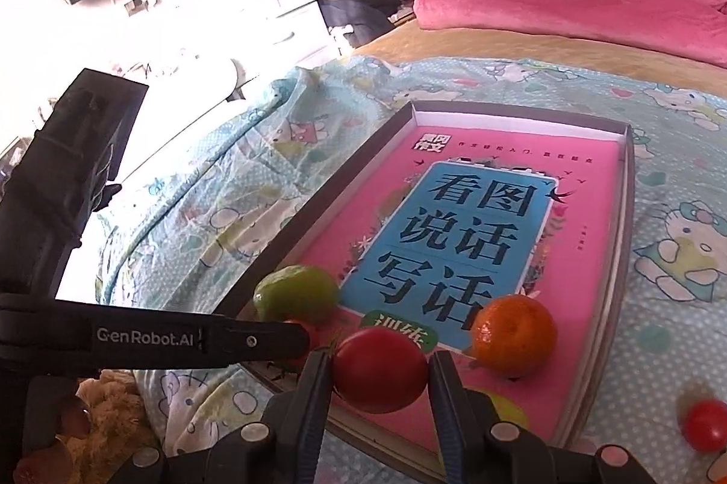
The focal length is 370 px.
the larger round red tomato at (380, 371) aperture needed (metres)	0.03
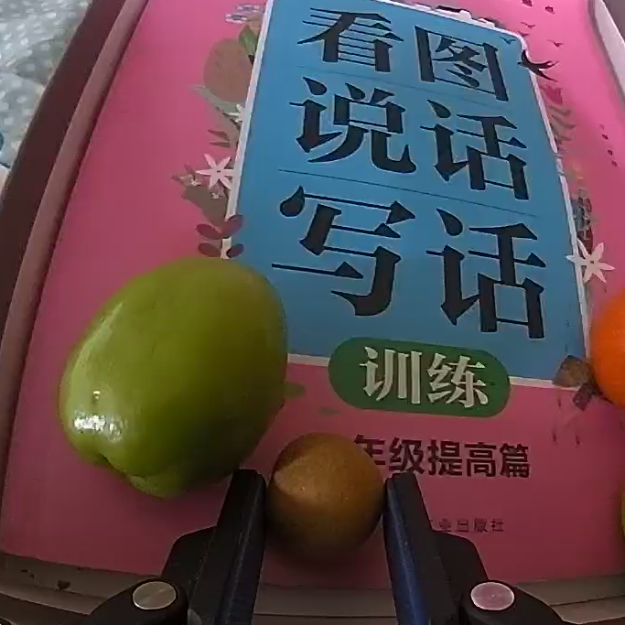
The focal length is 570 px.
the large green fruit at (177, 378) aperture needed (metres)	0.04
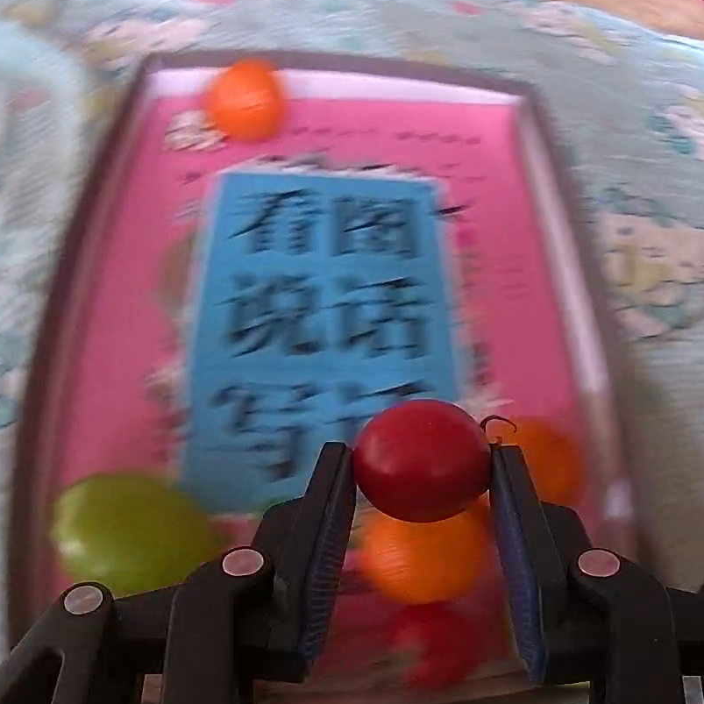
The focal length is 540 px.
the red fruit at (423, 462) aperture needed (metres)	0.03
